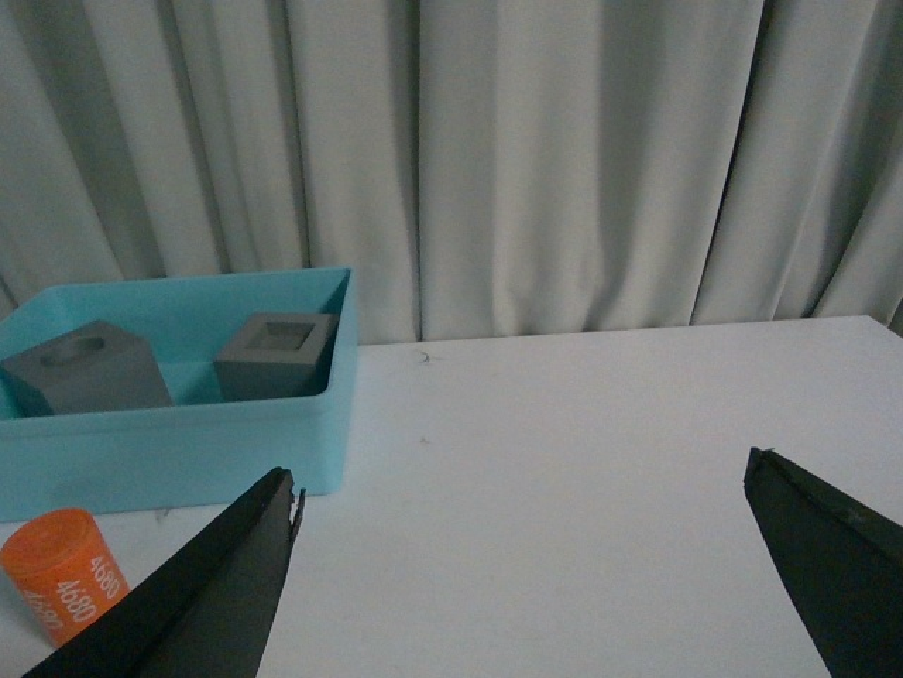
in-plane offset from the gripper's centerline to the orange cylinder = left 22.9 cm / down 19.1 cm
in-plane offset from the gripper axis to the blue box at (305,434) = left 11.7 cm / down 19.5 cm
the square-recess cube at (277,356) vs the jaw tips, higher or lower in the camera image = higher
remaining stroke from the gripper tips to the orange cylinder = 13.3 cm
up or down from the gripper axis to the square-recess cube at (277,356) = down
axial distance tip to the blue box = 25.1 cm
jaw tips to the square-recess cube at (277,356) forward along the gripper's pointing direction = 33.4 cm
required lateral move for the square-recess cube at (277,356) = left
